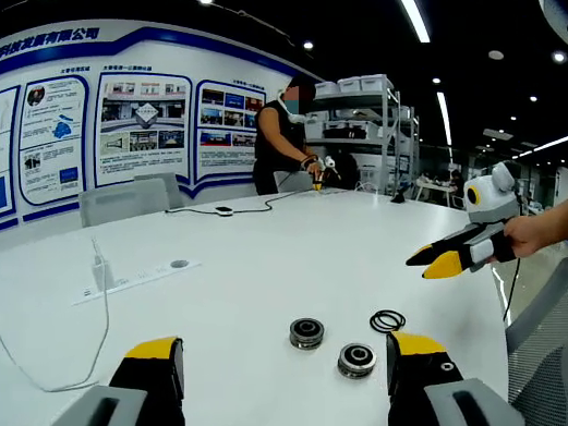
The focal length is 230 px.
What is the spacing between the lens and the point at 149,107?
5.426ft

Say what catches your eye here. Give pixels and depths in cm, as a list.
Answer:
- wheels (306, 332): 24.2 cm
- person (284, 141): 141.9 cm

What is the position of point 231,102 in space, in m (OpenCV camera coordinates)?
(-0.562, -1.214, 2.283)

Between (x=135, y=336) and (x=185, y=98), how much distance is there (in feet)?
7.30

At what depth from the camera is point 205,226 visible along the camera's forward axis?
0.73 m

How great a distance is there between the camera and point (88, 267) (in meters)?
0.38

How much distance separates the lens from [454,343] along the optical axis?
211 millimetres

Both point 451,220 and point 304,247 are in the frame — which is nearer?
point 304,247

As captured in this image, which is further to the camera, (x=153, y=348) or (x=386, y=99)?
(x=386, y=99)

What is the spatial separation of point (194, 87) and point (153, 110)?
490mm

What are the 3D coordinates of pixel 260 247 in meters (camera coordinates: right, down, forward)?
(-0.058, 0.084, 0.554)

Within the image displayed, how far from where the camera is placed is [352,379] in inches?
7.36

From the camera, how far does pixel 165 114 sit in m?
1.79

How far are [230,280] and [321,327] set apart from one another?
0.668ft

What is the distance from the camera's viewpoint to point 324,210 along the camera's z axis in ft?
3.23

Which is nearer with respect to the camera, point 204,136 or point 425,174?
point 204,136

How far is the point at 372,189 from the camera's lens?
2.36 meters

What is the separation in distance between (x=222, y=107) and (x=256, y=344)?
243.9 centimetres
